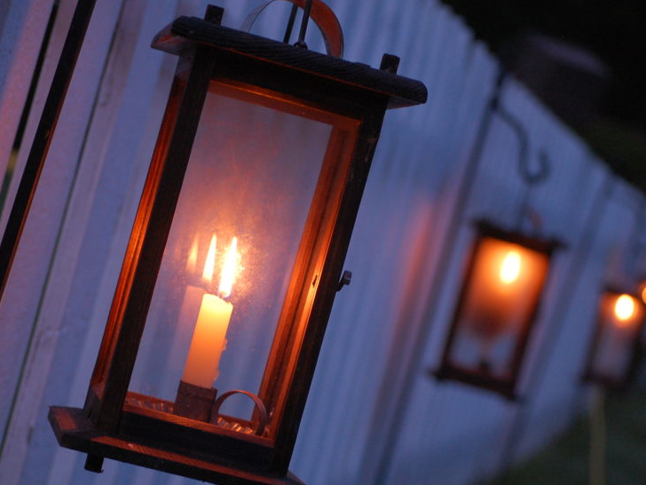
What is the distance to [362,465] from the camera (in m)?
3.41

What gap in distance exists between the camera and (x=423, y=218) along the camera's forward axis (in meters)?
3.44

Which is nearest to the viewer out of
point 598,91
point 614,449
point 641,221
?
point 598,91

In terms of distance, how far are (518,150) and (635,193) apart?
3.62 m

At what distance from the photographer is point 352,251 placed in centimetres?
276

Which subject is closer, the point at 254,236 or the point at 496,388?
the point at 254,236

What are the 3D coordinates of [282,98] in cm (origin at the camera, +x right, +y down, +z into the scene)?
(-6, -22, 135)

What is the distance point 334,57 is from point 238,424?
2.03 ft

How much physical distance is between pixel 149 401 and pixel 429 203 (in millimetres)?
2214

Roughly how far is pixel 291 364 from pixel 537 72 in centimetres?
492

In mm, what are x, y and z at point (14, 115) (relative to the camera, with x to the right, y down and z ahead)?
(-560, -229, 1571)

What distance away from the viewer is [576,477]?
7237 mm

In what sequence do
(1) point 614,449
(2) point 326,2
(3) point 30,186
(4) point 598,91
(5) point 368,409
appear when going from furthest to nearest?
1. (1) point 614,449
2. (4) point 598,91
3. (5) point 368,409
4. (2) point 326,2
5. (3) point 30,186

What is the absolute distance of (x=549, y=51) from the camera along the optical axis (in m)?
5.79

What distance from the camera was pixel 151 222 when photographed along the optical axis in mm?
1304

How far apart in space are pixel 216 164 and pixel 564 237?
180 inches

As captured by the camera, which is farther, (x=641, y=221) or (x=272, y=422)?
(x=641, y=221)

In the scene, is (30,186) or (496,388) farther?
(496,388)

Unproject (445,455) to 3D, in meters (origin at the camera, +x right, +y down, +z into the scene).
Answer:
(0.68, 1.18, 4.81)

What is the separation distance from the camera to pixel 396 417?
3644 millimetres

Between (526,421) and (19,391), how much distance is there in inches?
219

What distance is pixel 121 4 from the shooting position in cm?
172

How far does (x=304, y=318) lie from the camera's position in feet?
4.64
